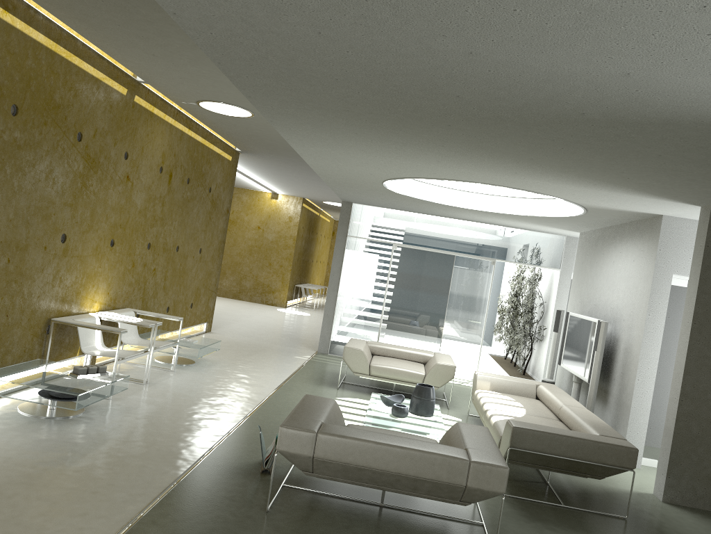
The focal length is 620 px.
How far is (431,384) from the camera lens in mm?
7947

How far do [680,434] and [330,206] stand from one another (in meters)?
15.0

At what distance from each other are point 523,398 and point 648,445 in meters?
1.38

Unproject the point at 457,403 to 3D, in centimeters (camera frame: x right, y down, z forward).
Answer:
(139, 186, 839)

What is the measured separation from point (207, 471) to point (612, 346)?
512 centimetres

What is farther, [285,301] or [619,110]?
[285,301]

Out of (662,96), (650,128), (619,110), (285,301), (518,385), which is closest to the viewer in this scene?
(662,96)

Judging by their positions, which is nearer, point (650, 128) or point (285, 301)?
point (650, 128)

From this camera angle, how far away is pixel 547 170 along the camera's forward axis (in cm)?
519

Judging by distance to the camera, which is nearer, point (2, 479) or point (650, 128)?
point (650, 128)

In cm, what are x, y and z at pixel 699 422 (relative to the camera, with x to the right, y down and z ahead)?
(308, 139, 551)

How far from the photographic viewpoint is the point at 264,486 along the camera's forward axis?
14.4ft

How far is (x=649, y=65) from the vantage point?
2.60 meters

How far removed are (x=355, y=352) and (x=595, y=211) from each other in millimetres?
3400

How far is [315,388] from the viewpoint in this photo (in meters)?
7.90

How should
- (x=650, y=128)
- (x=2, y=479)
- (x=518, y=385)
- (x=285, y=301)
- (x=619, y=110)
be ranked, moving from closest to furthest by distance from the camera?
(x=619, y=110) < (x=650, y=128) < (x=2, y=479) < (x=518, y=385) < (x=285, y=301)

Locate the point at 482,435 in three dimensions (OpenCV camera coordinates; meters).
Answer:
(0.93, 1.23, 4.51)

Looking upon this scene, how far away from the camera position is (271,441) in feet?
17.8

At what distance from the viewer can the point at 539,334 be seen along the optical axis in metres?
11.3

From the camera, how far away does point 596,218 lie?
7.71 m

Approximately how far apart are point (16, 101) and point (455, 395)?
6.59m

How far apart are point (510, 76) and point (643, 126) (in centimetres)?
99

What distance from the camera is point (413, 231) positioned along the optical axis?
10.7m
